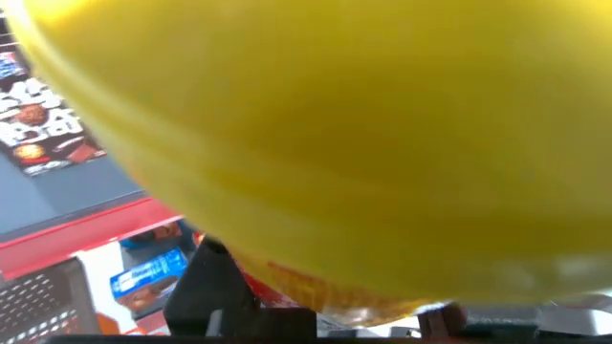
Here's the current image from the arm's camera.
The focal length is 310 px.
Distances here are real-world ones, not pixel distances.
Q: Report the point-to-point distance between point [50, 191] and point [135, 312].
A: About 38.5 cm
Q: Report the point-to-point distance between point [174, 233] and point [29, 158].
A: About 36.9 cm
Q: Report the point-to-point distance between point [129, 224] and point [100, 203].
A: About 3.8 cm
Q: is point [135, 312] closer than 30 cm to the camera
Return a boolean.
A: False
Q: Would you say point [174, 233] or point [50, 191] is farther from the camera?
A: Point [174, 233]
